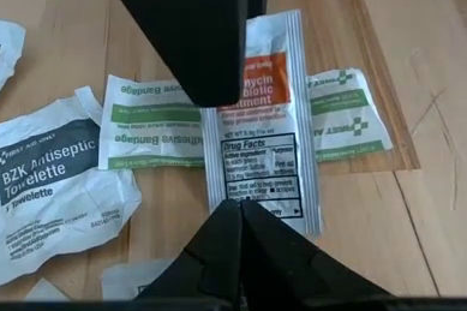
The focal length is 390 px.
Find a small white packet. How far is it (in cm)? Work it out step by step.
Pixel: (149, 129)
Edges: (102, 122), (199, 122)
Span in pixels = 199 − 102 = 97 px
True span ≈ 3.1 cm
Depth = focal length × true span ÷ span in pixels = 390 × 3.1 ÷ 97 = 12.5 cm
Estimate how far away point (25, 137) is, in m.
0.123
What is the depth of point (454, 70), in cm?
12.9
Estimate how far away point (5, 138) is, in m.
0.123
